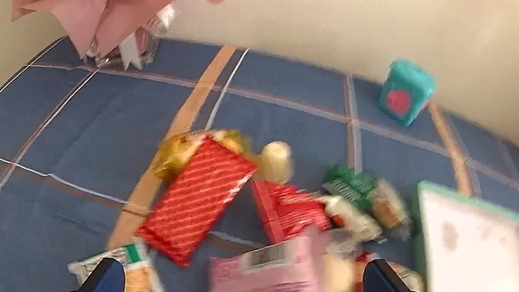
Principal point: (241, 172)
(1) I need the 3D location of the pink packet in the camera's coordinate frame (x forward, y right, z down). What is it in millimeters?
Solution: [185, 26, 66]
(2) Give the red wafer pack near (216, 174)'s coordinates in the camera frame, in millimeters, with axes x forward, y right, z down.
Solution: [266, -24, -6]
